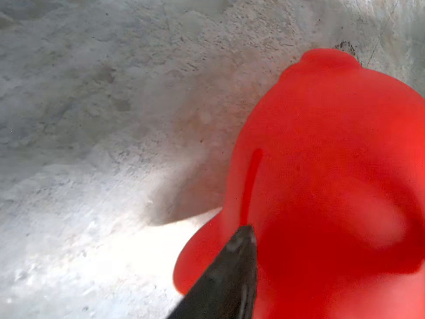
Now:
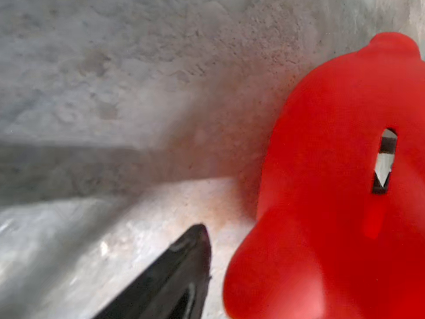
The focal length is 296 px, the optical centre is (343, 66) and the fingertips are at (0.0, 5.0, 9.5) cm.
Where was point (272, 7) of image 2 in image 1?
[253, 2]
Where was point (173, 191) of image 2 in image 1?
[190, 159]
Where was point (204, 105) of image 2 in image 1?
[203, 93]
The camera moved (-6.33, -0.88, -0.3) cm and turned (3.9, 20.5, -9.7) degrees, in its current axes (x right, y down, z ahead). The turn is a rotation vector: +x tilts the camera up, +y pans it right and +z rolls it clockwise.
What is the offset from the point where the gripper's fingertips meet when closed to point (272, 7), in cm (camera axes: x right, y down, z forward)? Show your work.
Same point in image 1: (253, 2)
Lens distortion: small
Corrected for the turn = (253, 2) rotated by (-3.9, -20.5, 9.7) degrees = (134, -14)
Shift in x = 134 − 272 = -138 px
Pixels from centre = 134 − 343 = -209 px
Depth = (focal length × move right − pixels from centre × move ahead) / shift = (296 × (-6.33) − (-209) × (-0.3)) / (-138) = (-1873.68 − 62.7) / (-138) = -1936.38 / (-138) = 14.0 cm
Right of the camera ≈ -3.4 cm
Down from the camera ≈ -2.6 cm
From the fingertips = (right, down, depth) − fingertips = (-3.4, -2.6, 14.0) − (0.0, 5.0, 9.5) = (-3.4, -7.6, 4.5) cm
Would closing now pinch that exact spot? no
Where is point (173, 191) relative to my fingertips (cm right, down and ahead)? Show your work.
Same point in image 1: (190, 159)
Lens distortion: small
Corrected for the turn = (190, 159) rotated by (-3.9, -20.5, 9.7) degrees = (-15, 169)
Shift in x = -15 − 173 = -188 px
Pixels from centre = -15 − 343 = -358 px
Depth = (focal length × move right − pixels from centre × move ahead) / shift = (296 × (-6.33) − (-358) × (-0.3)) / (-188) = (-1873.68 − 107.4) / (-188) = -1981.08 / (-188) = 10.5 cm
Right of the camera ≈ -6.1 cm
Down from the camera ≈ 4.2 cm
From the fingertips = (right, down, depth) − fingertips = (-6.1, 4.2, 10.5) − (0.0, 5.0, 9.5) = (-6.1, -0.8, 1.0) cm
Would closing now pinch that exact spot? no
